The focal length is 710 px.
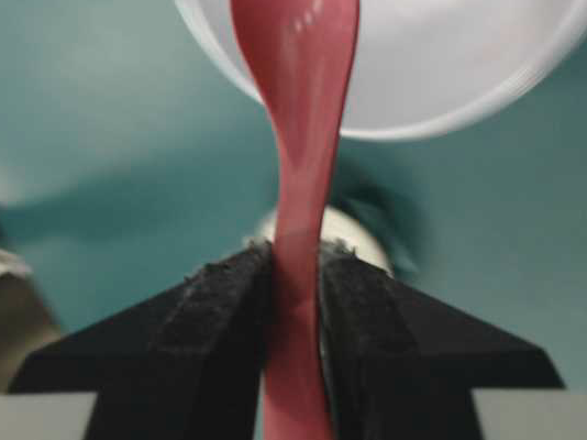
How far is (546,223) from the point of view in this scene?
29.6 cm

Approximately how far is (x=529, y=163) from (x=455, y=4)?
74 mm

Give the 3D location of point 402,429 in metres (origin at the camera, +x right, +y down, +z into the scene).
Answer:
(0.011, 0.022, 0.073)

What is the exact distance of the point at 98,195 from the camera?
1.329ft

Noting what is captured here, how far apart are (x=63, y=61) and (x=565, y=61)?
0.824ft

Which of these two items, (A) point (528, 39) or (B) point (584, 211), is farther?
(B) point (584, 211)

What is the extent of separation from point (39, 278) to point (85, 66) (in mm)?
153

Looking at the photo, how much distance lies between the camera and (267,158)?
34.5 centimetres

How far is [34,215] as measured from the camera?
0.434 m

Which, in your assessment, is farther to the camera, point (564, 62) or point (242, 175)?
point (242, 175)

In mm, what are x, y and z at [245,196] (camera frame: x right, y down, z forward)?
(-24, -12, 360)

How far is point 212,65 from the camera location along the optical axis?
13.30 inches

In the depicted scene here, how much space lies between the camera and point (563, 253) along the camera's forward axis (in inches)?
11.74

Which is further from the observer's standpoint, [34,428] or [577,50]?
[577,50]

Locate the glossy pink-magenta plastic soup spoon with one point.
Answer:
(297, 99)

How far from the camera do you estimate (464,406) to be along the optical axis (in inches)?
2.97

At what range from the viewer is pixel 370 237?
1.028 ft

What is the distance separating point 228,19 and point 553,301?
182mm
